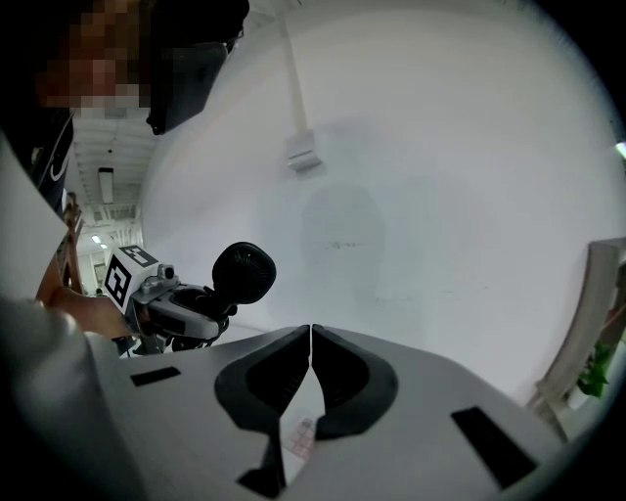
- depth at point 426,197: 25.0 cm
- depth at point 374,183: 28.7 cm
- depth at point 364,189: 29.8 cm
- depth at point 300,283: 40.0 cm
- depth at point 315,285: 38.3 cm
- depth at point 446,232: 24.4 cm
- distance from camera to point 337,179: 31.6 cm
